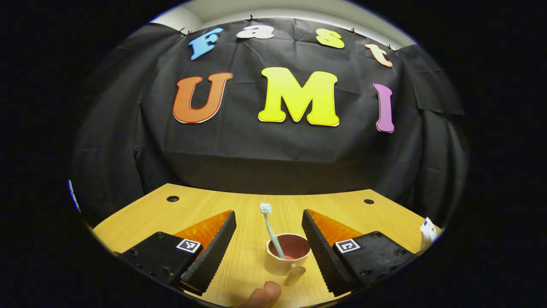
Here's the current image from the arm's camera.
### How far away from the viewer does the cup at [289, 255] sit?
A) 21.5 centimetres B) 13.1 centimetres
A

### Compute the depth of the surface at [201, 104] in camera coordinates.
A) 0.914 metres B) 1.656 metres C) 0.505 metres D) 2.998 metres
C

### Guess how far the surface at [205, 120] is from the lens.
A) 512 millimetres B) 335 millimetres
A

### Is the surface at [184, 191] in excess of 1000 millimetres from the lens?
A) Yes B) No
B

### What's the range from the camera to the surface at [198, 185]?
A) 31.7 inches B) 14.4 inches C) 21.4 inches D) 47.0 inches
C

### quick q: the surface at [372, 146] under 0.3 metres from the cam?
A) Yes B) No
B

